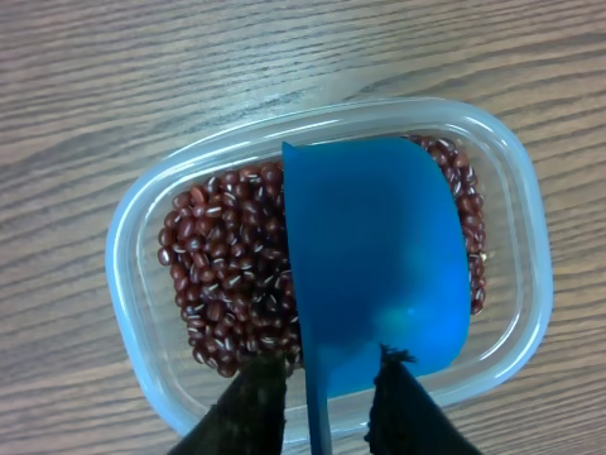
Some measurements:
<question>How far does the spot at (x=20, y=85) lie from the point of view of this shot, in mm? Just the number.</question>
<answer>207</answer>
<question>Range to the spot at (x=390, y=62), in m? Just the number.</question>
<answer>0.206</answer>
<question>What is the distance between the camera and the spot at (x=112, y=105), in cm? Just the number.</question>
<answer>20.9</answer>
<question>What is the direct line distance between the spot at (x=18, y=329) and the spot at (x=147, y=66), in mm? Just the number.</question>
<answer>151</answer>
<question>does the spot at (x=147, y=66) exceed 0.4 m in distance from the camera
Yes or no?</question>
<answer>No</answer>
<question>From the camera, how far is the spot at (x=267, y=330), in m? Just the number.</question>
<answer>0.169</answer>
